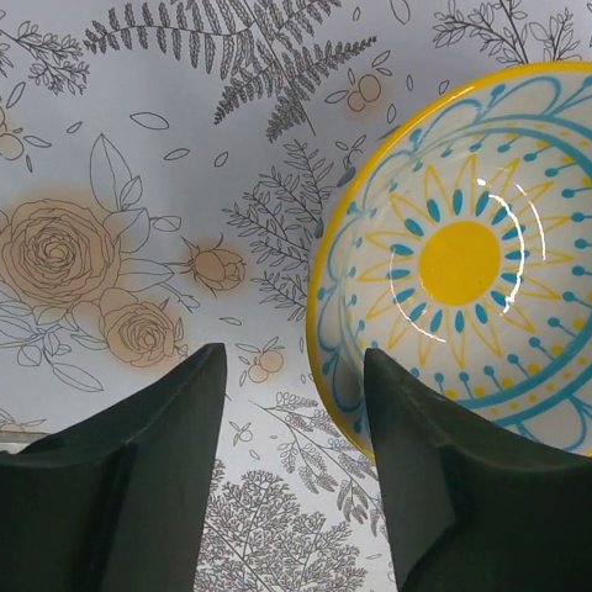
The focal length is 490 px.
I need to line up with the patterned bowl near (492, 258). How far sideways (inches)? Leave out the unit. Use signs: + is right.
2.8
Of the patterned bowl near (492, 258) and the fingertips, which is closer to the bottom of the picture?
the fingertips
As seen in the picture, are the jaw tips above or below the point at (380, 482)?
above
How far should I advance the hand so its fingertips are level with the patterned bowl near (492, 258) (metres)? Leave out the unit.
0.040
